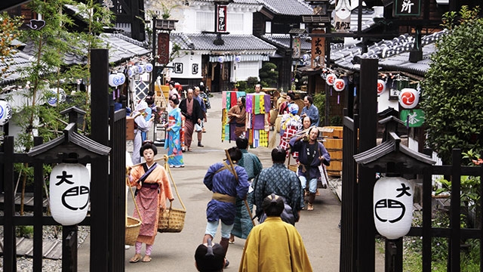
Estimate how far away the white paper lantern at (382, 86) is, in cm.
1740.6
